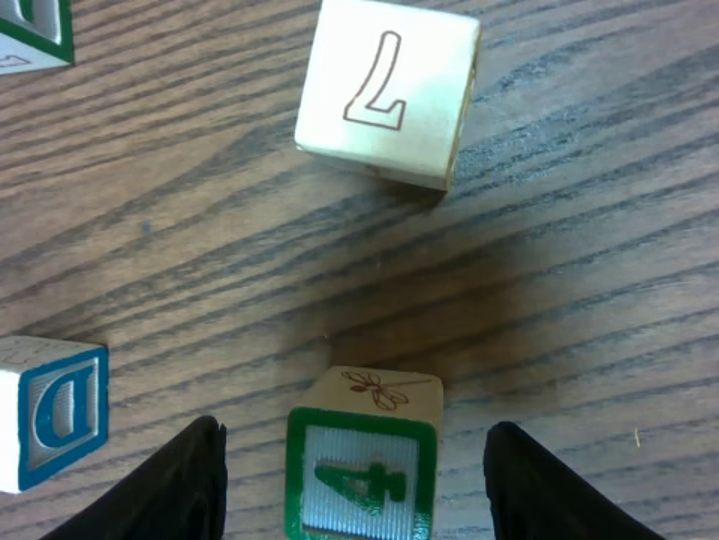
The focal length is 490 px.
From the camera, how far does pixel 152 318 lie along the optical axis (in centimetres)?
13.7

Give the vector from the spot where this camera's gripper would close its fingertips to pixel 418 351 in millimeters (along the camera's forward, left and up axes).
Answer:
(27, -14, 14)

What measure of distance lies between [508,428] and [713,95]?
0.283 feet

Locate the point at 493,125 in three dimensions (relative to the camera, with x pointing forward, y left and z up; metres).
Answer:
(0.115, -0.032, 0.034)

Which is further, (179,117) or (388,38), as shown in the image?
(179,117)

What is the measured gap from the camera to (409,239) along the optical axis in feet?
0.40

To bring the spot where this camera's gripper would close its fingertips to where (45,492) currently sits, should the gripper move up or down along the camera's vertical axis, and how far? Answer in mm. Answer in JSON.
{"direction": "down", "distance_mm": 33}

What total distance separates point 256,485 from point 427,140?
10.3cm

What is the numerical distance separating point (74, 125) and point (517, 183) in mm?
122

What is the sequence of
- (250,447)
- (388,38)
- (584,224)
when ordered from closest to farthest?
(388,38) → (584,224) → (250,447)

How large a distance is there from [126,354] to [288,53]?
0.09 meters

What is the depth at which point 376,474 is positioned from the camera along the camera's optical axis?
9.3 centimetres

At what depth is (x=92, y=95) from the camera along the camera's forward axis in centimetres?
13.6

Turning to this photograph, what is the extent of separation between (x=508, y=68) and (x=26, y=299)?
14.9 centimetres

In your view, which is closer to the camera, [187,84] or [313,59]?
[313,59]

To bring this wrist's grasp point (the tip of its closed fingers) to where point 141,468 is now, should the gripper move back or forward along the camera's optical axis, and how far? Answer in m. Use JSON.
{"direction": "back", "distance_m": 0.024}

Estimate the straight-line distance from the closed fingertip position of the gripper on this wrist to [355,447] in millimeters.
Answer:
2

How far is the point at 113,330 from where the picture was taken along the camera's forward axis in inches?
5.48

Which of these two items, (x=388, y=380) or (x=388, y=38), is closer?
(x=388, y=38)

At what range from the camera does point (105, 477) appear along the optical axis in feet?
0.47

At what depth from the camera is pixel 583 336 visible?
114 millimetres

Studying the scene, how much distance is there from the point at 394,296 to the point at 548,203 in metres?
0.04

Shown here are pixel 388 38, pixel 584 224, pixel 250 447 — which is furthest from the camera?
pixel 250 447

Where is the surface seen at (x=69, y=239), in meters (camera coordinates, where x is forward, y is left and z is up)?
(0.140, 0.083, 0.009)

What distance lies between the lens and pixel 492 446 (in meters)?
0.09

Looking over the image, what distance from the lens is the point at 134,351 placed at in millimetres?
138

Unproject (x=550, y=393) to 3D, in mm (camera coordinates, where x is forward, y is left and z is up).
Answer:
(116, -46, -30)
